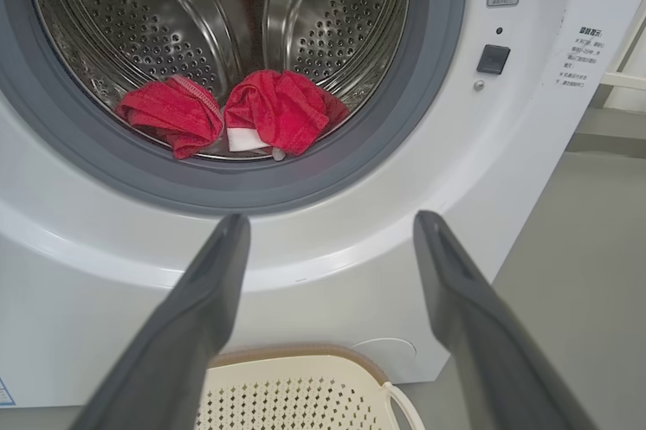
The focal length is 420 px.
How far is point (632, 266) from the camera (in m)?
0.96
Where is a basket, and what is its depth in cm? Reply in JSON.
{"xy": [297, 418], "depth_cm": 52.7}
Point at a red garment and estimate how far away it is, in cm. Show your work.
Position in the image: (170, 106)
Endpoints: (141, 87), (214, 140)
Apparent span = √((214 − 141)² + (140 − 87)²) = 90 px
Physical span ≈ 8.2 cm
Distance = focal length × physical span / apparent span = 420 × 8.2 / 90 = 38.3 cm
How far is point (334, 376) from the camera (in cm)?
49.4
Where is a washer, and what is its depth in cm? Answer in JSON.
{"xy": [54, 219], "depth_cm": 35.8}
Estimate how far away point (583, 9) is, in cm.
30.9
